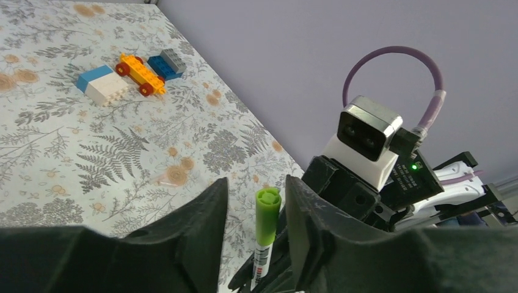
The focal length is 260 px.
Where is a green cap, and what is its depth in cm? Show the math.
Position in the image: (269, 199)
Endpoints: (256, 216), (278, 216)
Apparent size = 278 - 256 = 22 px
Actual size ≈ 1.0 cm
Distance from the camera = focal length * actual size / apparent size = 260 * 1.0 / 22 = 11.8 cm
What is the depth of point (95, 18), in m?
0.614
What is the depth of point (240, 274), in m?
0.188
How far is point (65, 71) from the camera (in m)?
0.491
